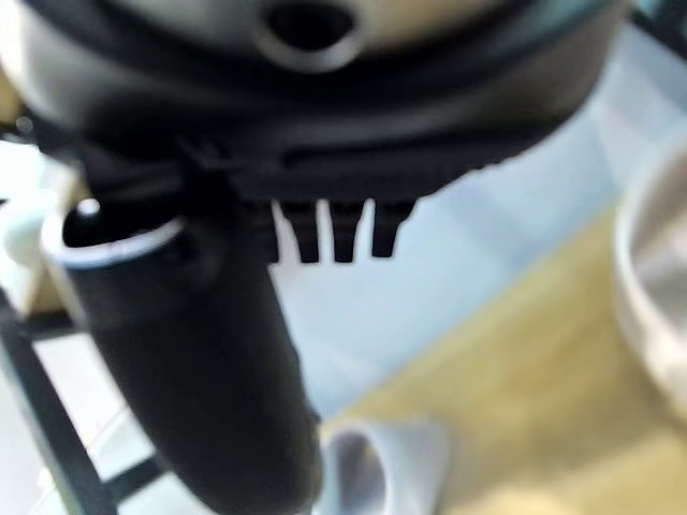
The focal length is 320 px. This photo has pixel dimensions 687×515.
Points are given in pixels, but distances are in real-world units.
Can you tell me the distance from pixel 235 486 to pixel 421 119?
3.47 inches

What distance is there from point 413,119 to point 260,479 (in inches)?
3.32

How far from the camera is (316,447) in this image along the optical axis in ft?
0.29

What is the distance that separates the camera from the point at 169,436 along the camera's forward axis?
6.6 centimetres

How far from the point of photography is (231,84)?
46 mm

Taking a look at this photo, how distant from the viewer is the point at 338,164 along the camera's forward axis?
0.06 metres

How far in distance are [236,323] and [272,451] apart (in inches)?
1.36

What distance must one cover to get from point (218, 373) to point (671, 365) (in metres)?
0.22

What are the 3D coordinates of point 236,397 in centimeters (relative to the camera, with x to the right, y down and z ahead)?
(-2.2, 2.8, 6.8)

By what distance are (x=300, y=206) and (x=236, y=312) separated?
4.6cm

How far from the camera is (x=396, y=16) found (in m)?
0.04

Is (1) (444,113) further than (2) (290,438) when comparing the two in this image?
No

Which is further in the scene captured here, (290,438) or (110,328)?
(290,438)

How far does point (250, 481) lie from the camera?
3.01 inches

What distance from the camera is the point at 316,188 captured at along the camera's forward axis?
6.1 centimetres

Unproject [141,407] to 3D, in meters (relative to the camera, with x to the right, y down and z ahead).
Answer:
(-0.039, 0.027, 0.063)

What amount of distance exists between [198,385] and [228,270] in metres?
0.02

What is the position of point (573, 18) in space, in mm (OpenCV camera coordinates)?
(32, -34, 44)

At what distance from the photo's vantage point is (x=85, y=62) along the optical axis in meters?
0.04

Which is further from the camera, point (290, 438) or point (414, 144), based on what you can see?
point (290, 438)

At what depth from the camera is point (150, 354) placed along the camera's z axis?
0.06 metres
